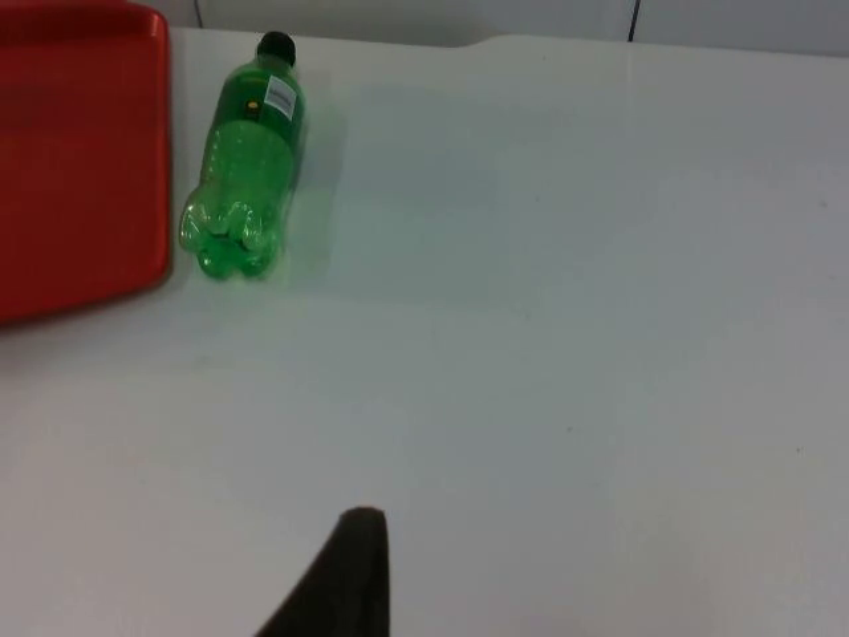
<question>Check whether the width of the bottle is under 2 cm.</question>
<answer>No.</answer>
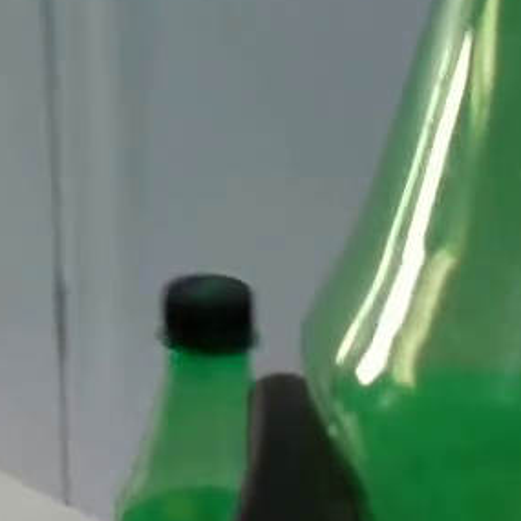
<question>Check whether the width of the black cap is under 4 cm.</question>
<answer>Yes.</answer>
